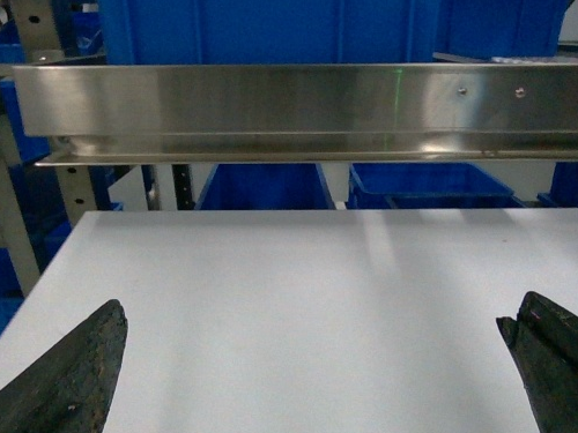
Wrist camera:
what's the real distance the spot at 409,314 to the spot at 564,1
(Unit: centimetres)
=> 80.6 centimetres.
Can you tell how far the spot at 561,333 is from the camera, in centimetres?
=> 8.8 centimetres.
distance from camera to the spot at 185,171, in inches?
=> 49.3 inches.
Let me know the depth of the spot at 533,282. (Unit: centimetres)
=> 45.3 centimetres.
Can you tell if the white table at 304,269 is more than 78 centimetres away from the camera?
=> No.
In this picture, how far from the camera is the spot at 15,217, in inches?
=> 25.1 inches.
